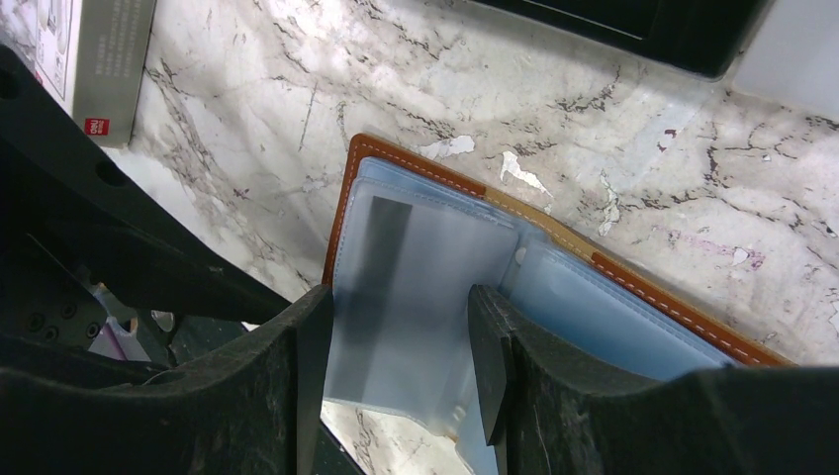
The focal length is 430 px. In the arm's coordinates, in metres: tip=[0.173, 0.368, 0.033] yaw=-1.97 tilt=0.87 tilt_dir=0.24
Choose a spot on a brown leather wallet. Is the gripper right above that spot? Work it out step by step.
Brown leather wallet: pixel (368, 145)
Spot straight below the gripper: (403, 293)
Error right in the image: about -0.031 m
Error up in the image: about 0.050 m
Image right, in the arm's axes = (cos(yaw), sin(yaw)) = (cos(-1.97), sin(-1.97)) = (-0.389, -0.921)
Image up, in the arm's axes = (-sin(yaw), cos(yaw)) = (0.921, -0.389)
Move = error right * image right + error up * image up = -0.031 * (-0.389, -0.921) + 0.050 * (0.921, -0.389) = (0.058, 0.009) m
New position = tip + move = (0.173, 0.368) + (0.058, 0.009) = (0.231, 0.377) m
Distance to move = sqrt(0.058^2 + 0.009^2) = 0.059 m
Lined up (within 0.02 m)? 0.059 >= 0.02, so no
